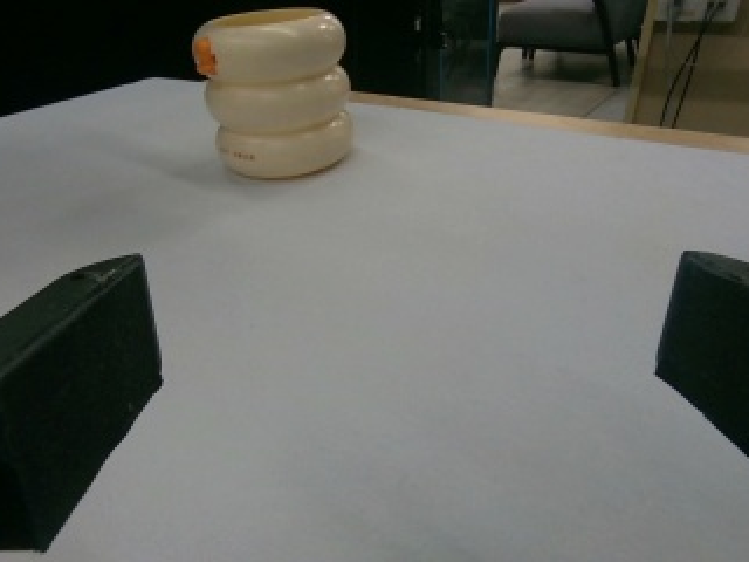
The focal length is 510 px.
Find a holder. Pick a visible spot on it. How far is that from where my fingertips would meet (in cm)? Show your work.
Where the fingertips would meet: pixel (411, 310), depth ≈ 11.2 cm
Holder: pixel (279, 92), depth ≈ 32.5 cm
Ahead = object depth − fingertip depth = 32.5 − 11.2 = 21.3 cm
Right of the fingertips ≈ -6.8 cm
Down from the fingertips ≈ -12.7 cm
Total distance = √(ahead² + right² + down²) = √(21.3² + (-6.8)² + (-12.7)²) = 25.7 cm
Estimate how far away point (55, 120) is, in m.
0.55
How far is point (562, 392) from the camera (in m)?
0.18
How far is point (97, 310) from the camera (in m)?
0.07
